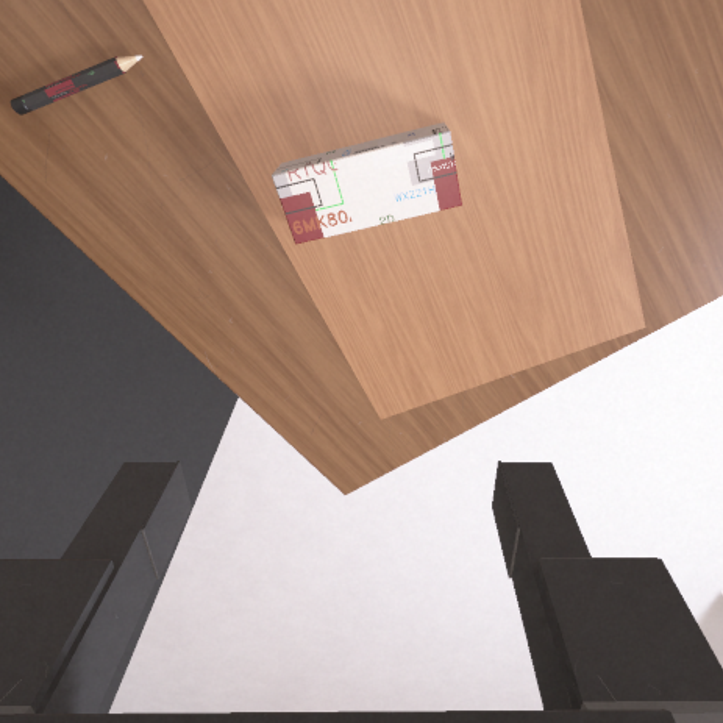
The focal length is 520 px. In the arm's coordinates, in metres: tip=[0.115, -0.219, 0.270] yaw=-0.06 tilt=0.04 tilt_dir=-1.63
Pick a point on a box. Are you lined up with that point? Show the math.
Box: at (369, 183)
Where the gripper would land: (370, 194)
Error right in the picture ≈ -0.001 m
Error up in the picture ≈ 0.007 m
Picture right, in the arm's axes = (cos(yaw), sin(yaw)) = (cos(-0.06), sin(-0.06)) = (0.998, -0.060)
Picture up, in the arm's axes = (-sin(yaw), cos(yaw)) = (0.060, 0.998)
Move = error right * picture right + error up * picture up = -0.001 * (0.998, -0.060) + 0.007 * (0.060, 0.998) = (-0.001, 0.007) m
New position = tip + move = (0.115, -0.219) + (-0.001, 0.007) = (0.114, -0.212) m
Distance to move = sqrt((-0.001)^2 + 0.007^2) = 0.007 m
Lined up (within 0.02 m)? 0.007 < 0.02, so yes
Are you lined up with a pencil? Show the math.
Pencil: at (74, 83)
Where the gripper would land: (370, 194)
Error right in the picture ≈ -0.185 m
Error up in the picture ≈ 0.060 m
Picture right, in the arm's axes = (cos(yaw), sin(yaw)) = (cos(-0.06), sin(-0.06)) = (0.998, -0.060)
Picture up, in the arm's axes = (-sin(yaw), cos(yaw)) = (0.060, 0.998)
Move = error right * picture right + error up * picture up = -0.185 * (0.998, -0.060) + 0.060 * (0.060, 0.998) = (-0.181, 0.071) m
New position = tip + move = (0.115, -0.219) + (-0.181, 0.071) = (-0.066, -0.148) m
Distance to move = sqrt((-0.181)^2 + 0.071^2) = 0.194 m
Lined up (within 0.02 m)? 0.194 >= 0.02, so no
